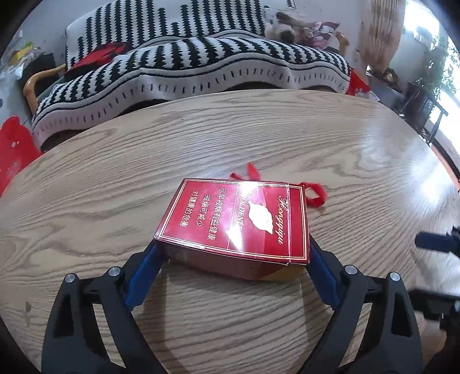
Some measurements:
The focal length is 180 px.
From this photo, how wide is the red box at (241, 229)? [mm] Something like 62 millimeters.
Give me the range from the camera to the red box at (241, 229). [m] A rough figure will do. 0.10 meters or so.
